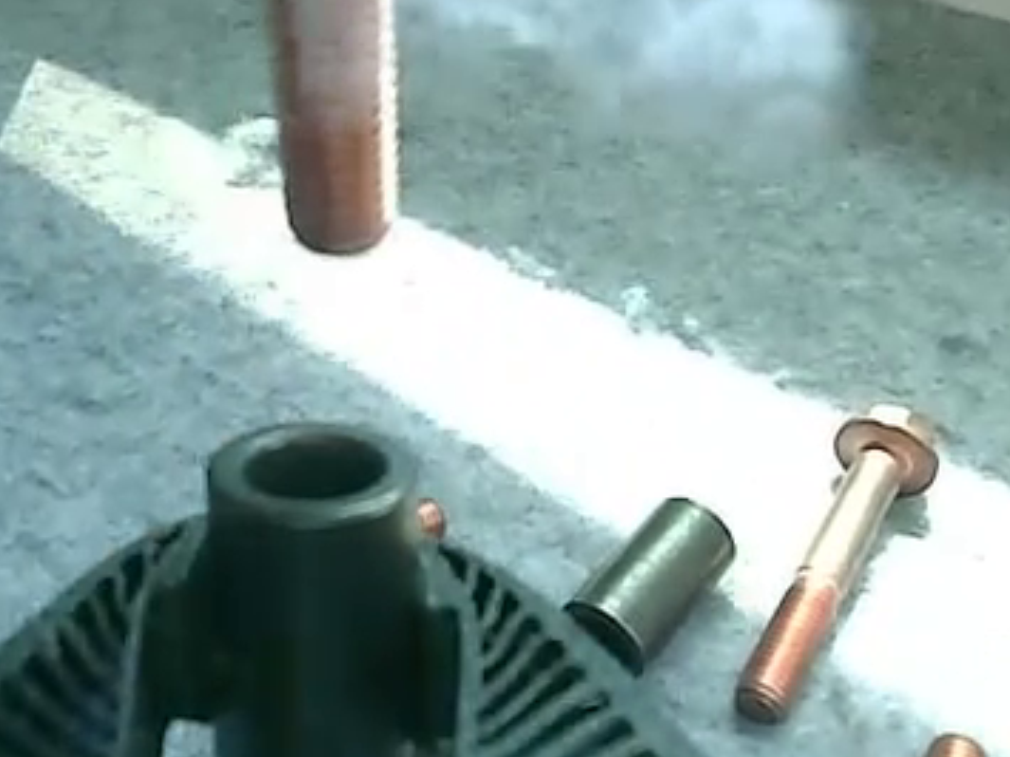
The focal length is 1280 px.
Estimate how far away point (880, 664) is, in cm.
23.0
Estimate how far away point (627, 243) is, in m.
0.33
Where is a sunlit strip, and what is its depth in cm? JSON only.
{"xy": [576, 374], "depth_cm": 29.0}
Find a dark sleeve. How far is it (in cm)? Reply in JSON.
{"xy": [314, 690], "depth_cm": 11.2}
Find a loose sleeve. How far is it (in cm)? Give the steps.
Position in the image: (647, 581)
Edge pixels: (625, 550), (691, 608)
Span in pixels = √((691 - 625)² + (608 - 550)²) = 88 px
Actual span ≈ 1.5 cm
Distance = focal length × actual span / span in pixels = 1280 × 1.5 / 88 = 21.8 cm
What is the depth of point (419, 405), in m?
0.28
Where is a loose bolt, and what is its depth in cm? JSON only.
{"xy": [823, 556], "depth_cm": 23.8}
